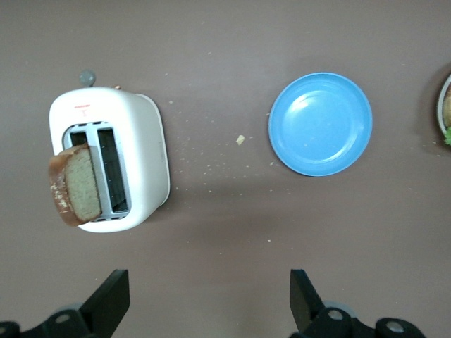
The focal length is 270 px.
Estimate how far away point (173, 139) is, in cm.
55.7
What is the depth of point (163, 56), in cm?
53.1
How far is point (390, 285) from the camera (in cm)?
60.4
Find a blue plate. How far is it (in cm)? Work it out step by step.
Position in the image: (320, 116)
Endpoints: (268, 124), (371, 124)
Apparent size = 371 - 268 = 103 px
Real size ≈ 19.9 cm
Distance from the camera = focal length * real size / apparent size = 270 * 19.9 / 103 = 52.2 cm
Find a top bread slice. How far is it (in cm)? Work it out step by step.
Position in the image: (71, 170)
Endpoints: (66, 149), (81, 224)
Apparent size = sqrt((81 - 66)^2 + (224 - 149)^2) = 76 px
Real size ≈ 10.2 cm
Distance from the camera = focal length * real size / apparent size = 270 * 10.2 / 76 = 36.2 cm
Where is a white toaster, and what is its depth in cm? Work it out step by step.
Position in the image: (118, 121)
Endpoints: (99, 87), (123, 229)
Apparent size = sqrt((123 - 99)^2 + (229 - 87)^2) = 144 px
Real size ≈ 21.5 cm
Distance from the camera = focal length * real size / apparent size = 270 * 21.5 / 144 = 40.3 cm
